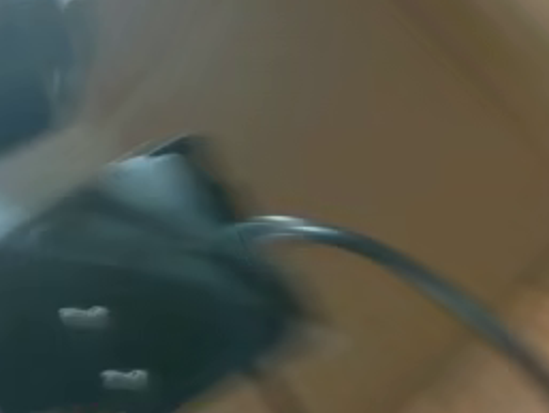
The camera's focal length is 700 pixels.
From where the picture was taken, the spot at [364, 307] is about 104 centimeters away.
The spot at [293, 399] sits 105 centimeters from the camera.
Measured point to point, the spot at [308, 172] and the spot at [364, 307] are 22 centimeters apart.
